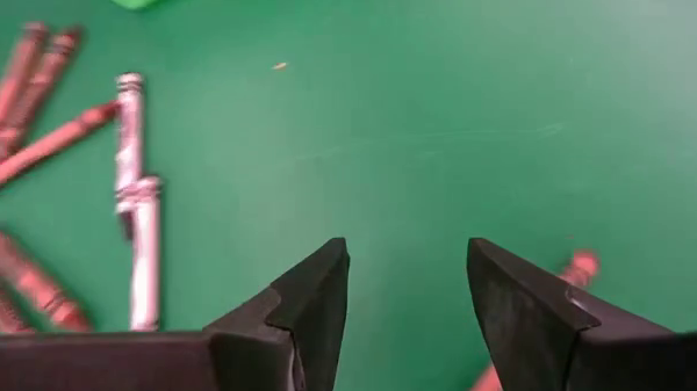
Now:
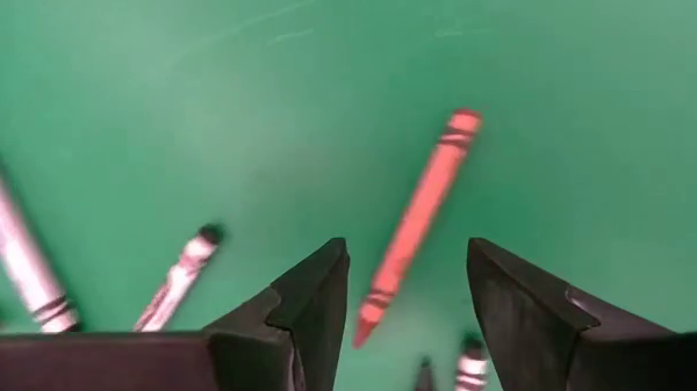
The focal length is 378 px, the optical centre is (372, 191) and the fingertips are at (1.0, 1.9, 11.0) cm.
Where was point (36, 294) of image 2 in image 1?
[140, 313]
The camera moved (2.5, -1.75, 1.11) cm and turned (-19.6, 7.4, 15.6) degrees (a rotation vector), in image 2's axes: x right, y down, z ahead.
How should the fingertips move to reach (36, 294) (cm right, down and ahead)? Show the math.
In image 1: (140, 313)
Lens distortion: small
Corrected for the turn = (140, 313) rotated by (19.6, -7.4, -15.6) degrees = (115, 249)
Disparity in x = 115 − 36 = 79 px
Pixels from centre = 115 − 372 = -257 px
Depth = (focal length × move right − pixels from centre × move ahead) ÷ disparity = (378 × 2.5 − (-257) × 1.11) ÷ 79 = (945 − (-285.27)) ÷ 79 = 1230.27 ÷ 79 = 15.6 cm
Right of the camera ≈ -14.1 cm
Down from the camera ≈ 4.3 cm
Offset = (right, down, depth) − fingertips = (-14.1, 4.3, 15.6) − (1.0, 1.9, 11.0) = (-15.1, 2.4, 4.6) cm
Between the fingers? no
